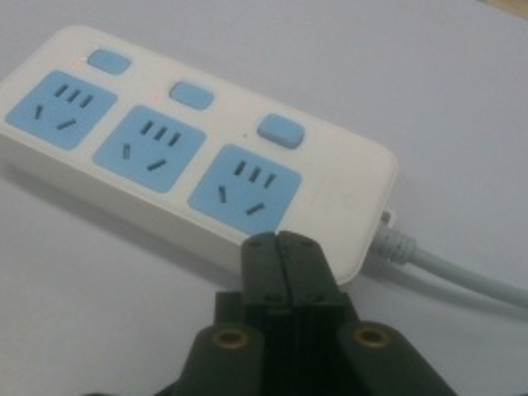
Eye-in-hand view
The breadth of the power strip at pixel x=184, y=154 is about 0.07 m.
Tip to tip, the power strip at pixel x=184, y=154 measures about 0.16 m.
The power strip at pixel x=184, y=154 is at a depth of 0.17 m.
